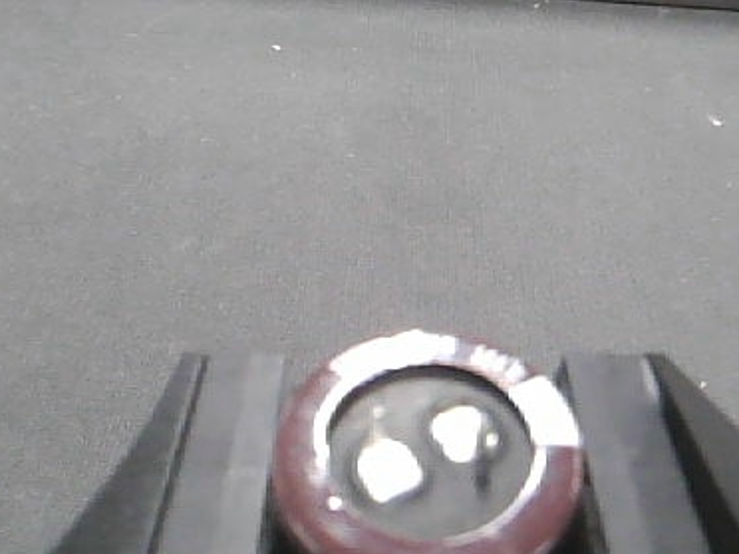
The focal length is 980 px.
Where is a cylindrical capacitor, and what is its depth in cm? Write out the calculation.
Pixel: (430, 453)
Edge pixels: (275, 499), (577, 499)
Span in the image = 577 - 275 = 302 px
Actual span ~ 2.7 cm
Depth = focal length * actual span / span in the image = 980 * 2.7 / 302 = 8.8 cm
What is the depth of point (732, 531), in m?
0.080
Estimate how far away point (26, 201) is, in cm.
53.3
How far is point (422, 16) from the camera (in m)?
0.745
